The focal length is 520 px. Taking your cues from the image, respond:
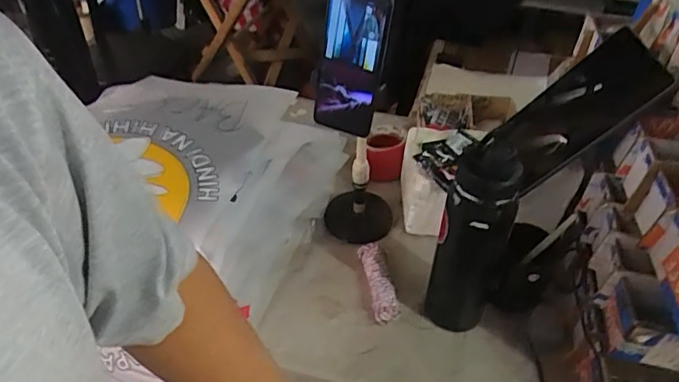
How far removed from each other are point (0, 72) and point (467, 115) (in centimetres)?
94.4

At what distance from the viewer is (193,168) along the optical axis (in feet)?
2.318

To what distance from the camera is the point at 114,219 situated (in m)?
0.305

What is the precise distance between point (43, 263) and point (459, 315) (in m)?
0.609

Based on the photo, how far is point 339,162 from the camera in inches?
35.69

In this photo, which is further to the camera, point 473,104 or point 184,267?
point 473,104

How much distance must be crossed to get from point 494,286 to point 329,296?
225 mm

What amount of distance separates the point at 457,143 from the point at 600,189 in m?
0.209

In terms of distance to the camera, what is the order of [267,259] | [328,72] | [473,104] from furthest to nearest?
[473,104], [267,259], [328,72]

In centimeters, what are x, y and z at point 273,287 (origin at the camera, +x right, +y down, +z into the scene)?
(-9.3, 13.5, 73.2)

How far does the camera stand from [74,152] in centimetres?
25.9

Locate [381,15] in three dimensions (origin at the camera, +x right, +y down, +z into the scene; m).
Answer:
(0.045, -0.188, 0.556)

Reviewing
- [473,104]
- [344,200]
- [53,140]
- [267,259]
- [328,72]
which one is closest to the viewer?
[53,140]

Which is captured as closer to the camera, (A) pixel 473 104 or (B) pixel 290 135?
(B) pixel 290 135

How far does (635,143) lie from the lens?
2.098 feet

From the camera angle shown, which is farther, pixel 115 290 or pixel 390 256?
pixel 390 256

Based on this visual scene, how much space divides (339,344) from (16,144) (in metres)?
0.527

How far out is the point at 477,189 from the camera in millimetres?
544

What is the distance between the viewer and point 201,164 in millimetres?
714

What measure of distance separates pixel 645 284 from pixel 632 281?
0.015 meters

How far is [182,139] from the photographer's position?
74.2cm

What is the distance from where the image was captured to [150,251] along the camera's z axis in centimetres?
34.7

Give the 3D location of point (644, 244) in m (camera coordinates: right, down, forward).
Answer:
(0.340, 0.060, 0.581)
